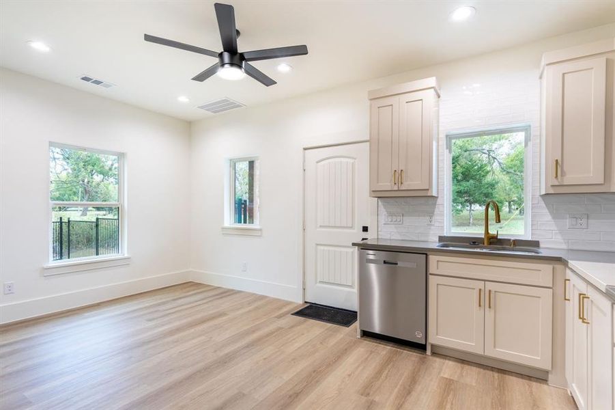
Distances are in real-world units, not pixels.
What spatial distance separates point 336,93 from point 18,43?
3.19 metres

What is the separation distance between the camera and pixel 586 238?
253cm

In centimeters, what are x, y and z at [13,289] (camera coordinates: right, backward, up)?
(-325, -338, -93)

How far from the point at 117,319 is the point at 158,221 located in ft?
5.76

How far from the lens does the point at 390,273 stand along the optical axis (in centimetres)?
277

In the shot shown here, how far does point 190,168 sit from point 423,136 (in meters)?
3.98

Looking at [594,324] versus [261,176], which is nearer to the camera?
[594,324]

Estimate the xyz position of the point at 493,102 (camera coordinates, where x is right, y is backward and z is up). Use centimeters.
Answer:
(176, -291, 97)

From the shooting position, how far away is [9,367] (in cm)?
240

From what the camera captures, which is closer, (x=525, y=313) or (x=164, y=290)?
(x=525, y=313)

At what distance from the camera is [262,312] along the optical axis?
369 centimetres

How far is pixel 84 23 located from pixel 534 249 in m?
4.22

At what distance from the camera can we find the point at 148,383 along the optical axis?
86.6 inches

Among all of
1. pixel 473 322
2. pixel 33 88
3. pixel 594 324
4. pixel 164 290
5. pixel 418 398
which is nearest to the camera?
pixel 594 324

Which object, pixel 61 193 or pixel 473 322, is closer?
pixel 473 322

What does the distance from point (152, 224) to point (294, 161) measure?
2488mm

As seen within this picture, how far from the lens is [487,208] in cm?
276

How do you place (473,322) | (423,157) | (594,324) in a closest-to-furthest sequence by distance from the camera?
(594,324)
(473,322)
(423,157)

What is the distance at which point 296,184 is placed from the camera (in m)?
4.16

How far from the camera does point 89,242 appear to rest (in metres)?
4.12

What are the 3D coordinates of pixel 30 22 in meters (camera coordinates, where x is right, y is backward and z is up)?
(-2.27, -2.51, 1.49)

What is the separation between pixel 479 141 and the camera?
3049mm

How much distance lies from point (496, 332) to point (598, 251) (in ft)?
3.52
